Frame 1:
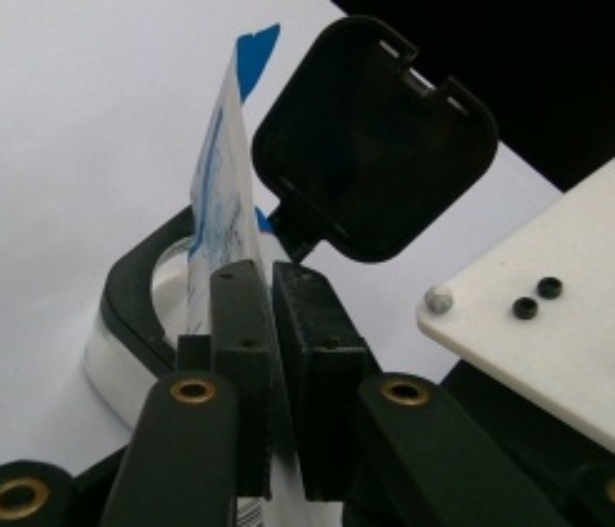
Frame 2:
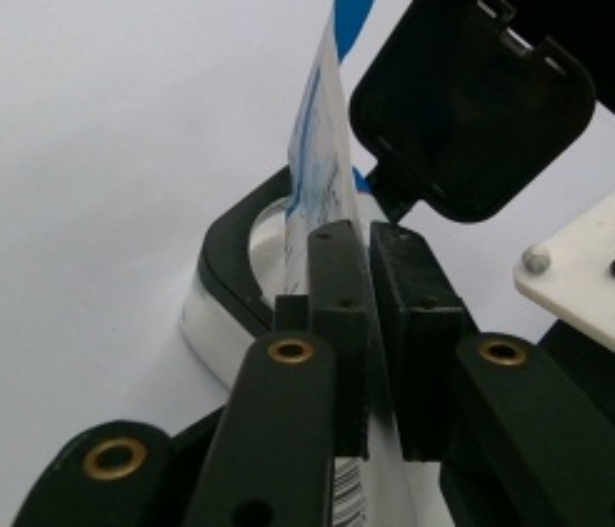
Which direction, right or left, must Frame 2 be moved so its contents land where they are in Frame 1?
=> left
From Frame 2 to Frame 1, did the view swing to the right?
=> yes
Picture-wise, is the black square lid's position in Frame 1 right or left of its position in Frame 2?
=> left
